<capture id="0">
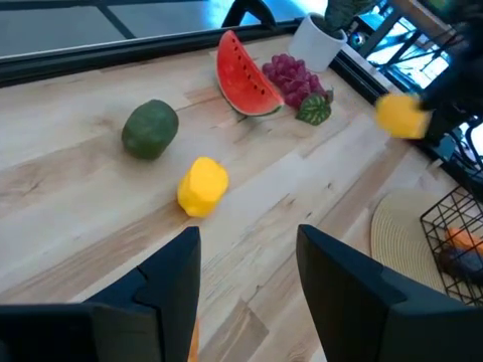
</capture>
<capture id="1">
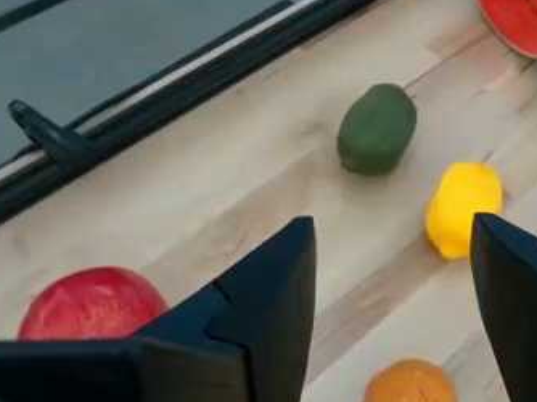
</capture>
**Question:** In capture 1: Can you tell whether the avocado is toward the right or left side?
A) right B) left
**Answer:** A

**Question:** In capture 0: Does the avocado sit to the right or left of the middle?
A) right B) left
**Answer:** B

